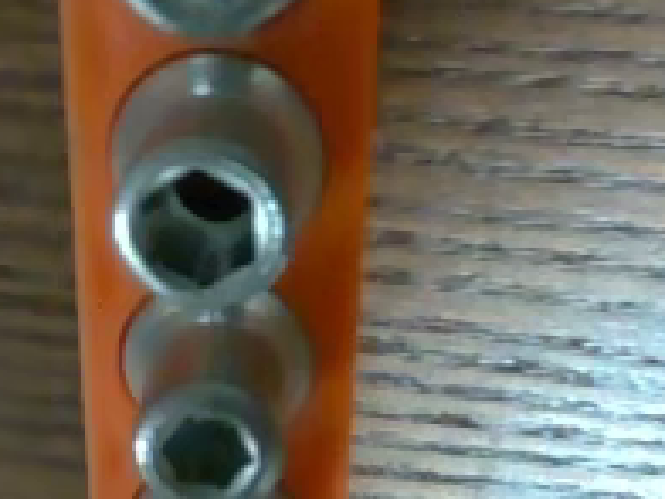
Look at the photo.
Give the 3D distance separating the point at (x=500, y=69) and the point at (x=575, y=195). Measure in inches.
0.4 inches
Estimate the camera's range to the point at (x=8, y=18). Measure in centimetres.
6.9 centimetres
